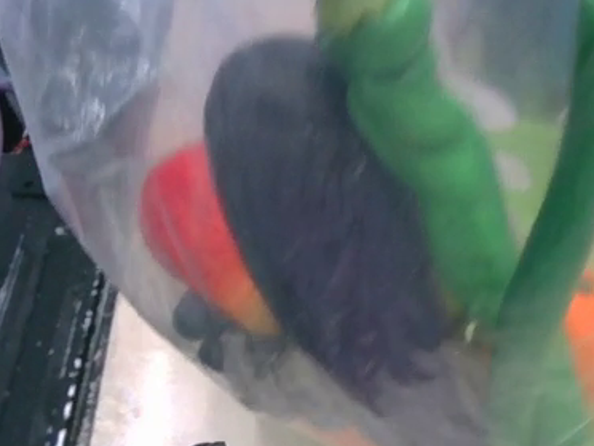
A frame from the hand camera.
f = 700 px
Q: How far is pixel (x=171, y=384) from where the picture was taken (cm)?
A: about 49.1 centimeters
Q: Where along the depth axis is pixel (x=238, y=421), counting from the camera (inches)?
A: about 18.4 inches
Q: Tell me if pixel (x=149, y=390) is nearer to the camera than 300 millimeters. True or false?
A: false
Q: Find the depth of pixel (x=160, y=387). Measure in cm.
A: about 49.1 centimeters
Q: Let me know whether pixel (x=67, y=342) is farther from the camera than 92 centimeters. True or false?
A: false
